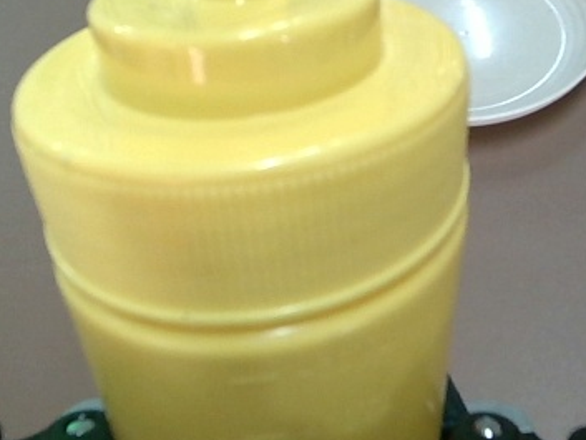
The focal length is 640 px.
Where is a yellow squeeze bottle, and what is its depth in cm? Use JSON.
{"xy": [241, 148], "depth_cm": 6.0}
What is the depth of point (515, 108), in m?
0.404
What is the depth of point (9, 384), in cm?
36.4
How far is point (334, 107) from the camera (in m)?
0.064
